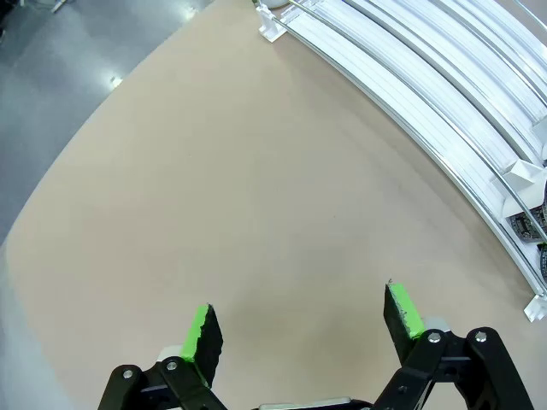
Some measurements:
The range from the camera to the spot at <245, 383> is 24.4 cm.
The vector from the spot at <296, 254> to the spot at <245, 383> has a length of 12.5 cm.
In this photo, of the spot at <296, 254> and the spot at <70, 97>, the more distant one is the spot at <70, 97>.
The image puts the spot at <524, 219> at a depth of 18.4 cm.
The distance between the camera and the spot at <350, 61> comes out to 25.0 cm.
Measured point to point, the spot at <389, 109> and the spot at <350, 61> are 5.7 cm apart.
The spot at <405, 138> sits 23.7 cm from the camera.
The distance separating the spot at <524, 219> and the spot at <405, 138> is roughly 12.0 cm.
